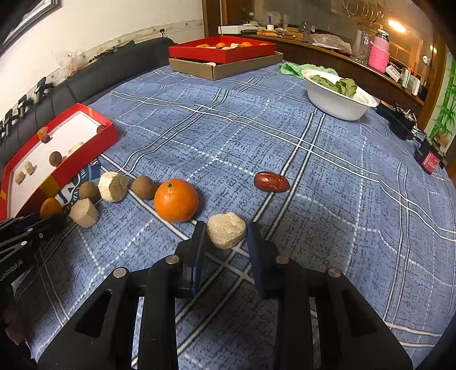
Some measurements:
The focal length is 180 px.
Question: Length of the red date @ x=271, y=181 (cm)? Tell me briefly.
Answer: About 3.2 centimetres, I think.

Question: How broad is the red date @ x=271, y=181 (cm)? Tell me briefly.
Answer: Somewhere near 1.7 centimetres.

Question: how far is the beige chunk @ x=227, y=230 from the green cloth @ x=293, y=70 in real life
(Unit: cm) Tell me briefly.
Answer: Somewhere around 46.2 centimetres.

